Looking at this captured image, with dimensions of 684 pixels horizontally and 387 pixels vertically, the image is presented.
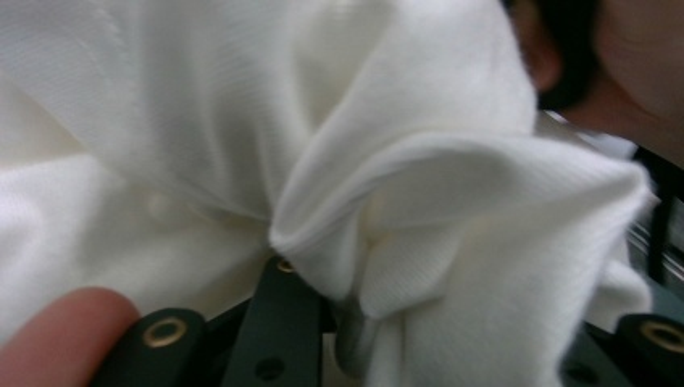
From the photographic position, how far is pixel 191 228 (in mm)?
124

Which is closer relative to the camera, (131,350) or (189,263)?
(131,350)

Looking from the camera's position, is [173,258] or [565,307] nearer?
[565,307]

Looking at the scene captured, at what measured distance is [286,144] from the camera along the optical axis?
8.3 cm

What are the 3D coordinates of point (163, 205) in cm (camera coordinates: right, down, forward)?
(-6.3, 0.4, 12.3)

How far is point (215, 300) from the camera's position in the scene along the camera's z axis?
0.114m

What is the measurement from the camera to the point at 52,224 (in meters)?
0.106

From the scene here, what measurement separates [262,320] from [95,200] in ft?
0.278

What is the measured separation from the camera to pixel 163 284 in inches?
4.34

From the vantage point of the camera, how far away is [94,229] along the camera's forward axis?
0.365ft

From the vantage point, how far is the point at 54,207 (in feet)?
0.357

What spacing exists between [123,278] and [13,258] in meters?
0.027

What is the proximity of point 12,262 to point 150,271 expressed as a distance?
1.36 inches

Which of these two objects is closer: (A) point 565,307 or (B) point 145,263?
(A) point 565,307

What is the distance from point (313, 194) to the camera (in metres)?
0.075

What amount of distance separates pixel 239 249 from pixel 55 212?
0.057 metres

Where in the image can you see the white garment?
[420, 184]

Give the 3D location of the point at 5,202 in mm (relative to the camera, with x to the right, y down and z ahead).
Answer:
(-100, 3, 103)
